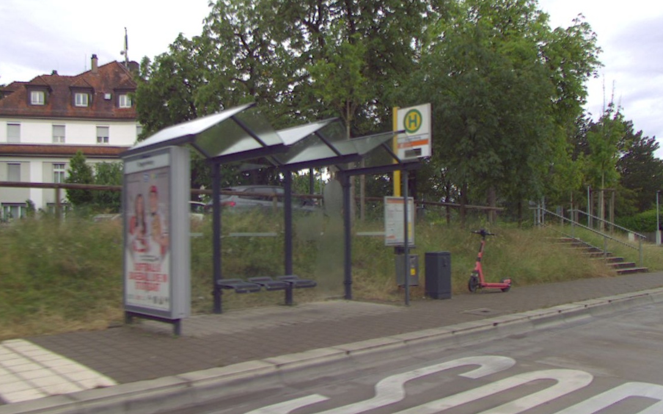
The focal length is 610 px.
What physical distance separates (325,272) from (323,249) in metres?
0.76

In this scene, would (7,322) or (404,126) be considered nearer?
(7,322)

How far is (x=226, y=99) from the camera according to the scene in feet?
93.7

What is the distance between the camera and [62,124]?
48494 millimetres

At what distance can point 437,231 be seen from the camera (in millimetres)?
15912

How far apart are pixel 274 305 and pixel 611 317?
538 centimetres

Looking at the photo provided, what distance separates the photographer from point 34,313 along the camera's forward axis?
7.54 meters

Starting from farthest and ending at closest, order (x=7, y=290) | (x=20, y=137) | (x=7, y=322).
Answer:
(x=20, y=137) > (x=7, y=290) > (x=7, y=322)

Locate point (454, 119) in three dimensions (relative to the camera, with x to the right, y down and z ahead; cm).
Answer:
(308, -214, 1607)

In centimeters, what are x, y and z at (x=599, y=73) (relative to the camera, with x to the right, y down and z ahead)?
(1109, -537, 2707)

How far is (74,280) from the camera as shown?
8.73m

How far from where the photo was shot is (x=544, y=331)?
8.89 meters

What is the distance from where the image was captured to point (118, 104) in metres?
50.6

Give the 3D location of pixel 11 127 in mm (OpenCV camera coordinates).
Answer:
(-26133, -6316, 47128)

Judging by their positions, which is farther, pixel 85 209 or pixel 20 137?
pixel 20 137

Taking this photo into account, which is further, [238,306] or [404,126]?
[404,126]

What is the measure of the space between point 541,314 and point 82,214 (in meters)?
7.81

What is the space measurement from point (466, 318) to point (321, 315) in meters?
2.07

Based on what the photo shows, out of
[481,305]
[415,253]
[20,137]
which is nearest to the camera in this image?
[481,305]

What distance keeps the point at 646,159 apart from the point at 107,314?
85481 millimetres

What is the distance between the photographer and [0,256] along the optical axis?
865 cm

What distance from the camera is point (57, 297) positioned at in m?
8.18

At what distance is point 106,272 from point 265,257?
10.1 feet
